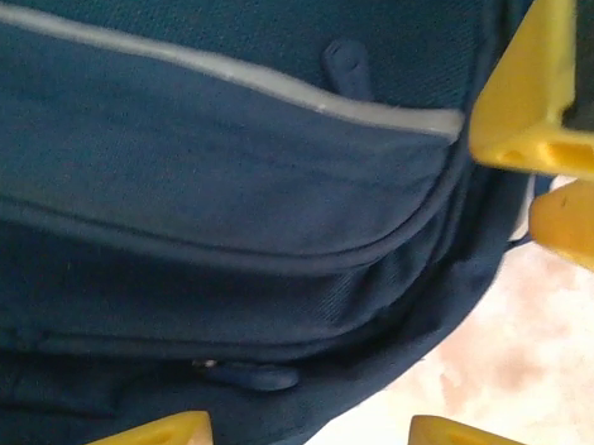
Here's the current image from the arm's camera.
From point <532, 363>, how far is point <448, 138>? Answer in metres. Leave out the unit. Answer: 0.156
Compare the depth of point <566, 84> and point <532, 363>; which is closer to the camera? Answer: point <566, 84>
How much farther into the scene does point <541, 417> lie than point <545, 34>? Answer in metres. Leave out the unit. Answer: 0.160
Looking at this photo, is point <448, 138> or point <533, 407> farther from where the picture was taken? Answer: point <533, 407>
depth of point <310, 408>
Answer in metres. Leave out the unit. Answer: 0.156
What distance is there between point <566, 84> and point <533, 407>? Answer in metres. Leave out the unit. Answer: 0.220
How far from point <310, 408> is point <545, 34>? Answer in metres. Leave out the unit. Answer: 0.122
